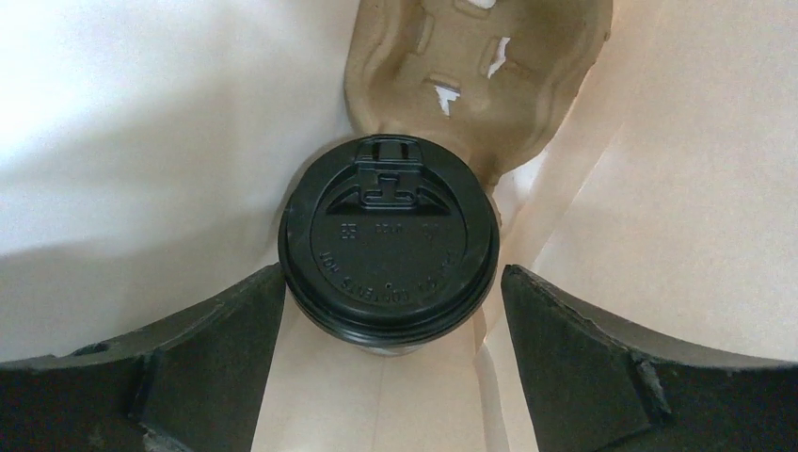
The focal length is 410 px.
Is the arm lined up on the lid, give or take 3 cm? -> Yes.
